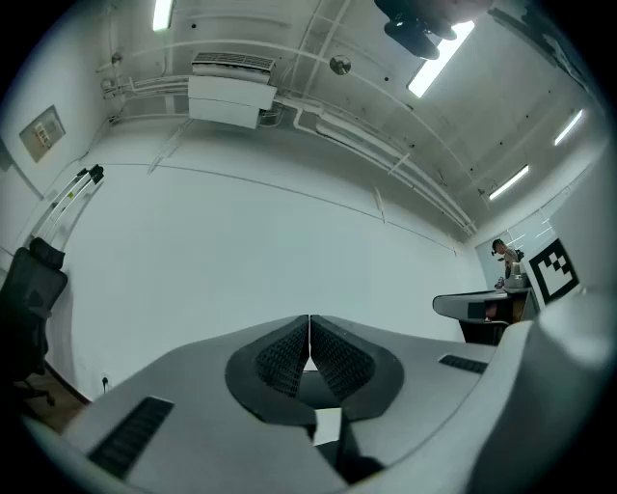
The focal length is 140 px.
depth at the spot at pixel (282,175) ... 1.37 m
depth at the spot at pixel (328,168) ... 1.72 m
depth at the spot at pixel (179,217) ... 0.83 m
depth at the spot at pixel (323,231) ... 1.24 m
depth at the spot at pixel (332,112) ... 1.27 m
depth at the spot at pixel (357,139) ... 1.44 m
